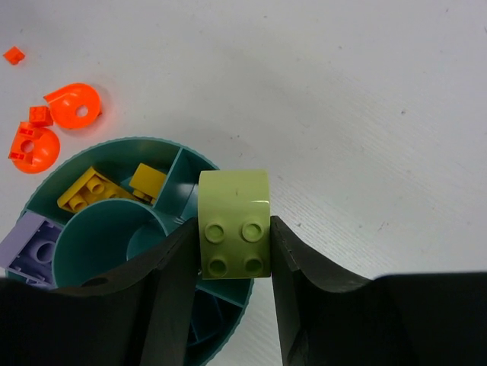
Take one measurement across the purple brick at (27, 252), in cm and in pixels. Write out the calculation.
Physical span ≈ 3.5 cm
Edges: (24, 277), (34, 213)
Apparent span = sqrt((34 - 24)^2 + (277 - 213)^2) = 65 px
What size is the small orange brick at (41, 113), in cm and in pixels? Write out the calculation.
Physical span ≈ 2.0 cm
Edges: (41, 106), (41, 126)
Apparent span = 126 - 106 = 20 px
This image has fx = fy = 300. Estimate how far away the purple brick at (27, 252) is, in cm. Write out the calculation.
Distance from the camera = focal length * physical span / apparent span = 300 * 3.5 / 65 = 16.2 cm
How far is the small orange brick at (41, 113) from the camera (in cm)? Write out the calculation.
Distance from the camera = focal length * physical span / apparent span = 300 * 2.0 / 20 = 30.0 cm
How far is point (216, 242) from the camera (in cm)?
13.2
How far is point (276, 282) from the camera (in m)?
0.108
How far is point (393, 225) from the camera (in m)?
0.270
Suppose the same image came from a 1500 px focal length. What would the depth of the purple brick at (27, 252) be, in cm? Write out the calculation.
Distance from the camera = focal length * physical span / apparent span = 1500 * 3.5 / 65 = 80.8 cm
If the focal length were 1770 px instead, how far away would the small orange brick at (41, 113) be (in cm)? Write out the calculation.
Distance from the camera = focal length * physical span / apparent span = 1770 * 2.0 / 20 = 177.0 cm
